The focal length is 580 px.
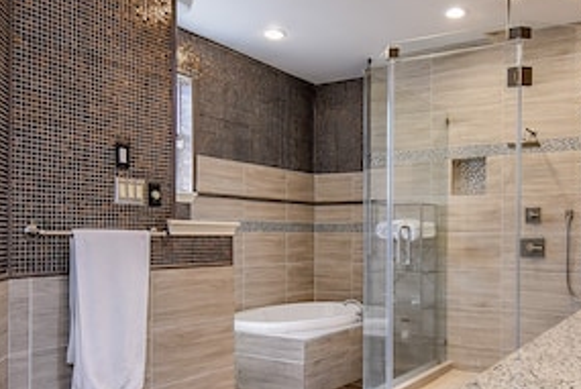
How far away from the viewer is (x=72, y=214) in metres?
2.62

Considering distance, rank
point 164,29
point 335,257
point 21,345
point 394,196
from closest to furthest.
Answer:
point 21,345 → point 164,29 → point 394,196 → point 335,257

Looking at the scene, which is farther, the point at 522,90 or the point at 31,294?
the point at 522,90

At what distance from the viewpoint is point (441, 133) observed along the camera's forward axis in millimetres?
4134

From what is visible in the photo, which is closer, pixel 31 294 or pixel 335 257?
pixel 31 294

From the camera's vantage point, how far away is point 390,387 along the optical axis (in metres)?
3.40

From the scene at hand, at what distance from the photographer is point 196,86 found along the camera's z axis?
4.59 meters

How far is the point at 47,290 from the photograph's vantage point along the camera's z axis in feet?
8.33

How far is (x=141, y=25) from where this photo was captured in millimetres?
2985

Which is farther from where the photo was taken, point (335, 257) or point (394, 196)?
point (335, 257)

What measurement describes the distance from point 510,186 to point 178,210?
7.66 ft

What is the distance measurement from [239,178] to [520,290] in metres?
2.41

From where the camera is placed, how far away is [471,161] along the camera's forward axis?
4.23 meters

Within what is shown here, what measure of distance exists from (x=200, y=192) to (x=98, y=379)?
7.19ft

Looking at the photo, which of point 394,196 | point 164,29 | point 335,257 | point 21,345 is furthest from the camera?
point 335,257

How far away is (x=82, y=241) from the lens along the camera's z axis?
2.57 meters

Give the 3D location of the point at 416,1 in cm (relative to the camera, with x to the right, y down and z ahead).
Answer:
(84, -125, 380)

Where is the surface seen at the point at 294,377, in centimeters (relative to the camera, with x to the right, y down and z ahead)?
(4, 125, 384)

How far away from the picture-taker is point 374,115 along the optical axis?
4.07 meters

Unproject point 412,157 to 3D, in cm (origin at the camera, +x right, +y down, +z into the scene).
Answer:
(85, -24, 392)

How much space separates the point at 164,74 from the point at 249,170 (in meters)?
1.99

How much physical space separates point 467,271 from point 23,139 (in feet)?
9.85

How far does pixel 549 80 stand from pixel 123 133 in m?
2.92
